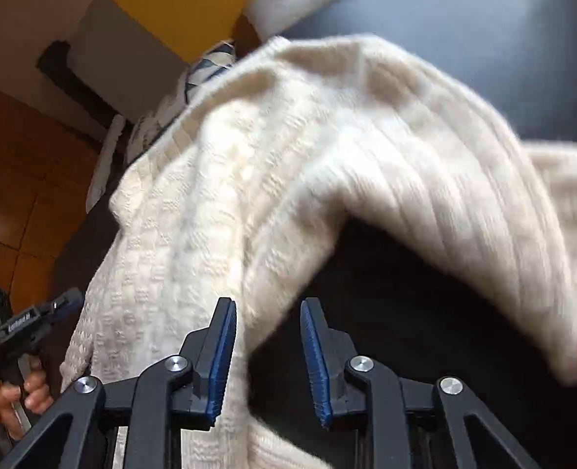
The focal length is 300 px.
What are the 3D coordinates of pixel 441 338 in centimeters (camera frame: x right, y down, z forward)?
(7.4, 5.0, 12.6)

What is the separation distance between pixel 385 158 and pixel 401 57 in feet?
0.24

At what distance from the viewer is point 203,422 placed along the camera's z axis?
6.5 cm

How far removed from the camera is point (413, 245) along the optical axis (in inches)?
5.09

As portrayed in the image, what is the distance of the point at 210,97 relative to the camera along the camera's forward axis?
0.998ft

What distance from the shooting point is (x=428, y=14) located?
190mm

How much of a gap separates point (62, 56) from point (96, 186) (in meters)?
0.63

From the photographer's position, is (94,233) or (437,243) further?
(94,233)

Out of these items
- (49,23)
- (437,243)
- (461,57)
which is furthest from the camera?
(49,23)

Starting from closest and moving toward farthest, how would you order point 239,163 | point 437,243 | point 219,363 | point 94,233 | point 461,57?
point 219,363 < point 437,243 < point 461,57 < point 239,163 < point 94,233

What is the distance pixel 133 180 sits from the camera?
1.254 feet

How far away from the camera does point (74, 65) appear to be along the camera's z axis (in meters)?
0.79

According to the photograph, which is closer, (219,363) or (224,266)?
(219,363)

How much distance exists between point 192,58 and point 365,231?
90.7 cm

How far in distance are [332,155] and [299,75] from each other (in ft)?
0.43

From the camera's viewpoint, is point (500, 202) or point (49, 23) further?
point (49, 23)

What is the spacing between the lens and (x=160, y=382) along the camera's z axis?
68 mm

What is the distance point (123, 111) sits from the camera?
0.96 m

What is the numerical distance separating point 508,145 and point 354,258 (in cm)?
10.4

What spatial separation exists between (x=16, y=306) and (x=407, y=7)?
1435 millimetres

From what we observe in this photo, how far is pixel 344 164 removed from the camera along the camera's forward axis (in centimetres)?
14.9

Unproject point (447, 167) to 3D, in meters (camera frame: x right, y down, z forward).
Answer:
(0.071, -0.029, 0.120)

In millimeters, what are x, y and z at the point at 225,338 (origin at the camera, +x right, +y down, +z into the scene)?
(-20, 34, 94)
